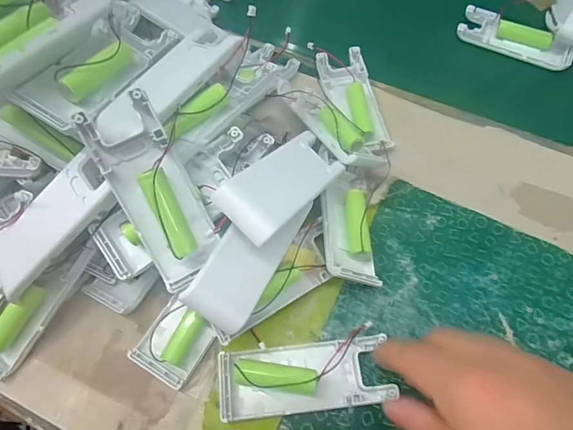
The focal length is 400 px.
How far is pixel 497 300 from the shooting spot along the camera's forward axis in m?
0.272

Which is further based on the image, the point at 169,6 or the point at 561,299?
the point at 169,6

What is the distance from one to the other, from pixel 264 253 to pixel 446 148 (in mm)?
180

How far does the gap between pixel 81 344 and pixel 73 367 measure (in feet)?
0.047

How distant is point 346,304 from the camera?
0.893ft

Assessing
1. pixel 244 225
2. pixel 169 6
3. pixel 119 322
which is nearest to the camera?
pixel 244 225

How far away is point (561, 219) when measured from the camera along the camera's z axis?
0.294 m

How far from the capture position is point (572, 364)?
256mm

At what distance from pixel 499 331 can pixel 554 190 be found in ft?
0.399

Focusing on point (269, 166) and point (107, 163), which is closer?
point (107, 163)

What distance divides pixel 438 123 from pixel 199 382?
26.8 cm

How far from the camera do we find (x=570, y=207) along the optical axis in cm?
29.9

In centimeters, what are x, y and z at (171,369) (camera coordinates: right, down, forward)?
(-7.1, 9.5, 24.9)

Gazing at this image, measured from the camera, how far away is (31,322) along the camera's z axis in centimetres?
25.3

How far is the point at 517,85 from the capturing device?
78.8 centimetres

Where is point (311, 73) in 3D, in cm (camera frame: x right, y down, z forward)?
(2.3, -12.9, 36.4)

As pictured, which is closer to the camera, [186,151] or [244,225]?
[244,225]

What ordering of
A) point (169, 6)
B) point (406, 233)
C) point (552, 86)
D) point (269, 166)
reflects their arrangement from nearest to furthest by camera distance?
point (269, 166)
point (406, 233)
point (169, 6)
point (552, 86)

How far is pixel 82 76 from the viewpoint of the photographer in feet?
0.760

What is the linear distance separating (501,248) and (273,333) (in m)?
0.172

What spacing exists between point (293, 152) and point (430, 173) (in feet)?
0.398

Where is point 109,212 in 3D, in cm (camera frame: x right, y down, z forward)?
(-10.4, -0.1, 23.7)

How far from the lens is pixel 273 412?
9.38 inches
